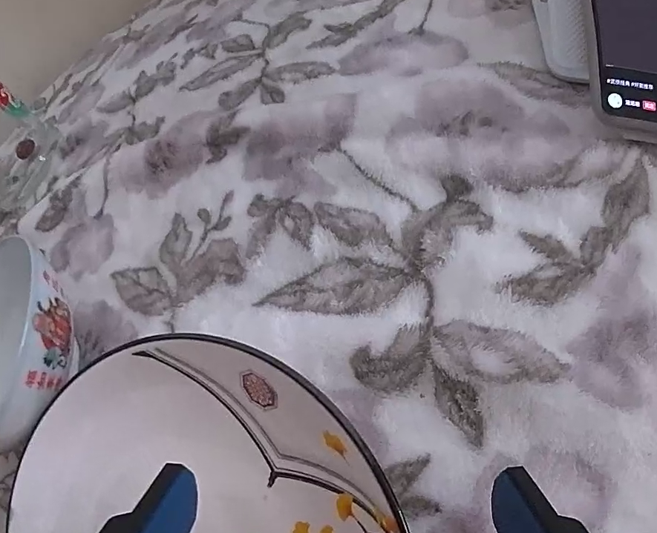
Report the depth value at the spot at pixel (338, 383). approximately 15.2 cm
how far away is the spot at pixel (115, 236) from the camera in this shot approximately 23.6 cm
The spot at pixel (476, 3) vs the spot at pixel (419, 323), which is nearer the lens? the spot at pixel (419, 323)
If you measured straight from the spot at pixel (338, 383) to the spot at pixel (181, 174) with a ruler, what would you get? approximately 14.8 cm
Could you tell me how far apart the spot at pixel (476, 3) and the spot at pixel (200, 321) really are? approximately 23.0 cm
